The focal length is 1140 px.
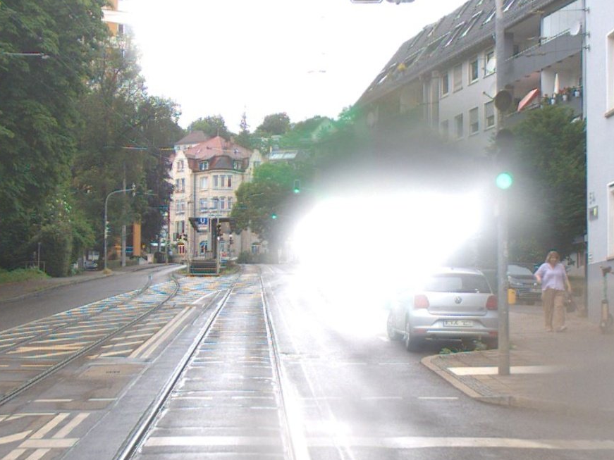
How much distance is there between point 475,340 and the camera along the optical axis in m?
20.0

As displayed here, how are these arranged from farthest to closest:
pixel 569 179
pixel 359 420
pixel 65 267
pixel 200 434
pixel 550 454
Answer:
pixel 65 267, pixel 569 179, pixel 359 420, pixel 200 434, pixel 550 454

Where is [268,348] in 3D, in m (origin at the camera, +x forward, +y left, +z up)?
(21.67, 0.73, -2.15)

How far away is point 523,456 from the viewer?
394 inches

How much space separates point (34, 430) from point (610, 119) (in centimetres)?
1589

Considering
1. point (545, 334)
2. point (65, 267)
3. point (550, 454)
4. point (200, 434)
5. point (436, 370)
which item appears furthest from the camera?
point (65, 267)

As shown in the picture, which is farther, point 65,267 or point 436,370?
point 65,267

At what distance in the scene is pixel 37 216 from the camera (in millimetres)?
61434

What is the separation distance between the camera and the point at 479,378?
52.5 ft

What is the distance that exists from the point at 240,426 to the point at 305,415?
1234 mm

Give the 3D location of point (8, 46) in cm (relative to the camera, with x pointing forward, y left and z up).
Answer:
(4420, 1159, 680)

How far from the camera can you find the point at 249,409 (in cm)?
1289

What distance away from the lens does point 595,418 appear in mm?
12323

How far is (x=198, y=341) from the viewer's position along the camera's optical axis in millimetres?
23503

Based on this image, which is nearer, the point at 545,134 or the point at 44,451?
the point at 44,451

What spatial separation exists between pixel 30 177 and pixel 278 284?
18.6 meters

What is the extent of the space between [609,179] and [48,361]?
12.1m

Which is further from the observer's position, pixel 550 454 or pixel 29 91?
pixel 29 91

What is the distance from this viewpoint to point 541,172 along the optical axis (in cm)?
4470

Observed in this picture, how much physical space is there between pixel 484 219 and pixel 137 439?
120 ft

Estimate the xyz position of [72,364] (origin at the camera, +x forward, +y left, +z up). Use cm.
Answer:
(1891, 392, -215)

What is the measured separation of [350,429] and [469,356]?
8.00 m

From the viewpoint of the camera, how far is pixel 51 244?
70.2 meters
